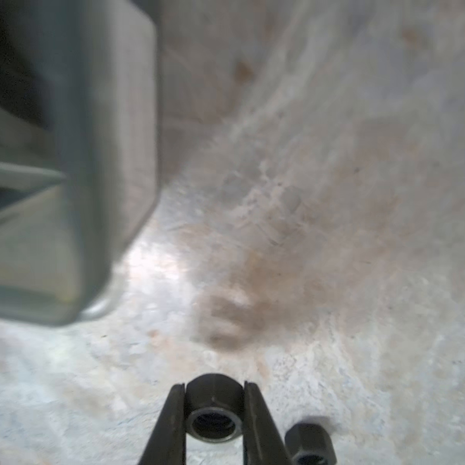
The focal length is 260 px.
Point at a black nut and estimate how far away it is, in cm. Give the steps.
Pixel: (214, 394)
Edge pixels: (214, 373), (214, 442)
Span in the image = 442 - 373 = 69 px
Actual span ≈ 2.4 cm
Depth = focal length × actual span / span in the image = 260 × 2.4 / 69 = 9.0 cm
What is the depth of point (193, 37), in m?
0.065
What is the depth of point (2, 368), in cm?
13.1
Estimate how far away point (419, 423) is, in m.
0.123
